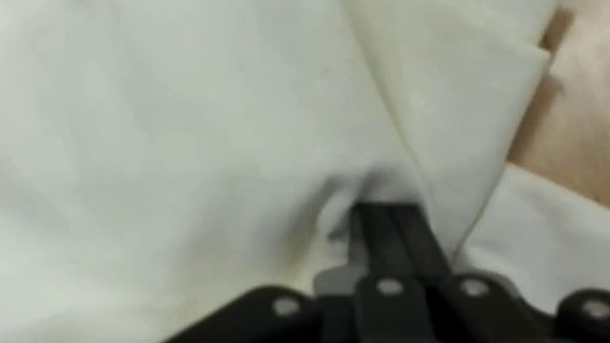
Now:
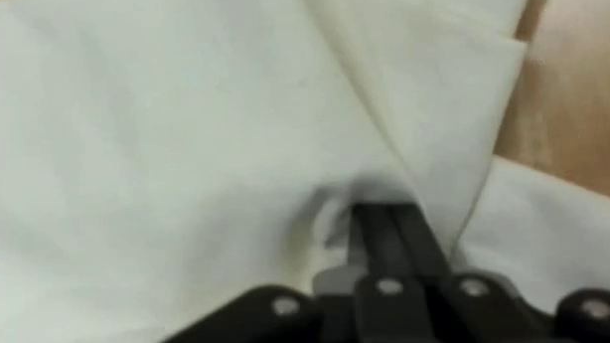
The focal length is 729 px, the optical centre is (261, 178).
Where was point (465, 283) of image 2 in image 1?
on the gripper
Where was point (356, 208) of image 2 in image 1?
moved
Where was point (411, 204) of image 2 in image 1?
moved
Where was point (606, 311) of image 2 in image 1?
on the gripper
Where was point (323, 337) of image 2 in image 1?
on the gripper
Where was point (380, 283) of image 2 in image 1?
on the gripper
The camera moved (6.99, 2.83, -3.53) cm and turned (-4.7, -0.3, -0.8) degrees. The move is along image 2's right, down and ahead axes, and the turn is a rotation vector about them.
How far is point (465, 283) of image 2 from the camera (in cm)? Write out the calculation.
Match in image 1: it moves with the camera, so can't triangulate
Depth ≈ 12.7 cm
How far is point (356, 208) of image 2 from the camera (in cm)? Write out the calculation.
Match in image 1: it moved, so can't triangulate
Depth ≈ 16.7 cm
